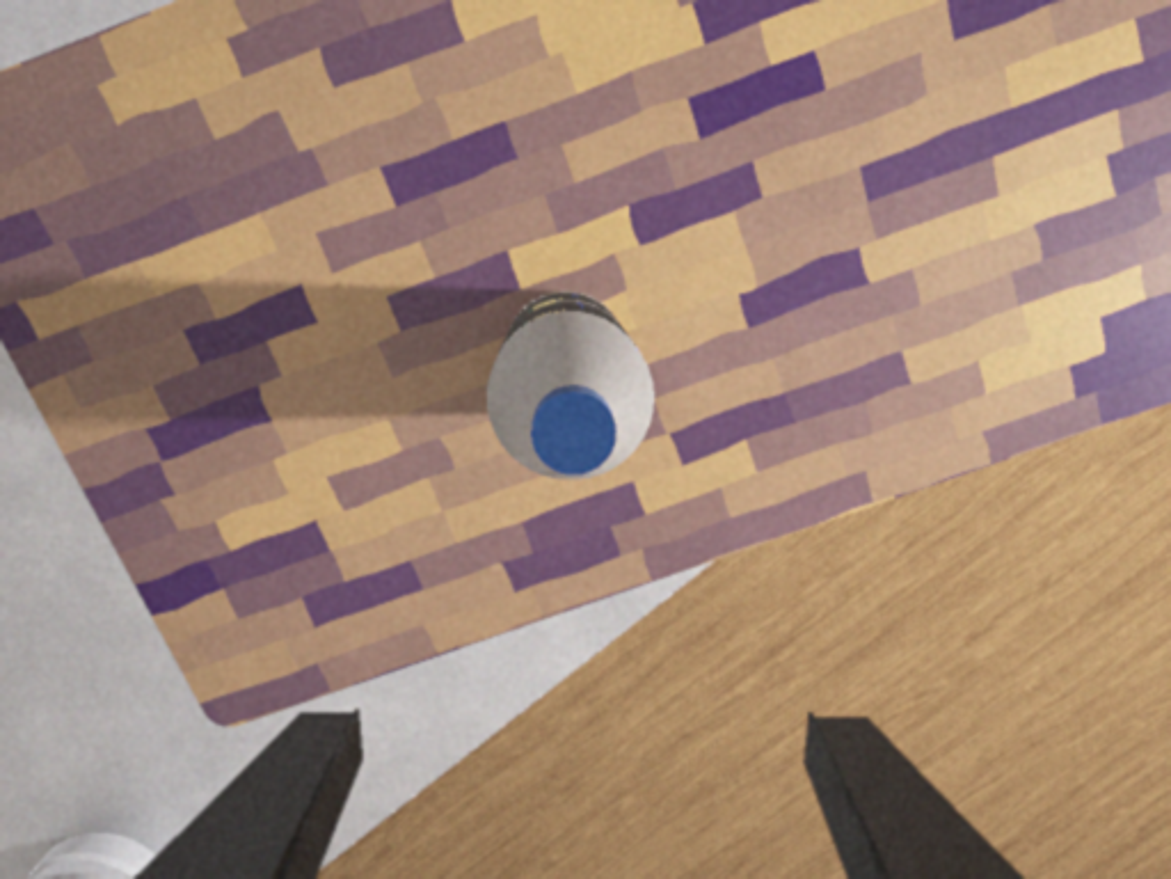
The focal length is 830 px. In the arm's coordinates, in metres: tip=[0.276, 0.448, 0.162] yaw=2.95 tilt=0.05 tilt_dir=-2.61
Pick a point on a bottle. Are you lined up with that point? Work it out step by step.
Bottle: at (570, 410)
Where the gripper would land: (565, 426)
Gap right in the picture ≈ 0.002 m
Gap up in the picture ≈ 0.005 m
Picture right, in the arm's axes = (cos(yaw), sin(yaw)) = (cos(2.95), sin(2.95)) = (-0.982, 0.190)
Picture up, in the arm's axes = (-sin(yaw), cos(yaw)) = (-0.190, -0.982)
Move = gap right · picture right + gap up · picture up = 0.002 · (-0.982, 0.190) + 0.005 · (-0.190, -0.982) = (-0.003, -0.005) m
Goal = tip + move = (0.276, 0.448) + (-0.003, -0.005) = (0.273, 0.443) m
Length of the move = √((-0.003)² + (-0.005)²) = 0.006 m
Lined up (within 0.02 m)? 0.006 < 0.02, so yes
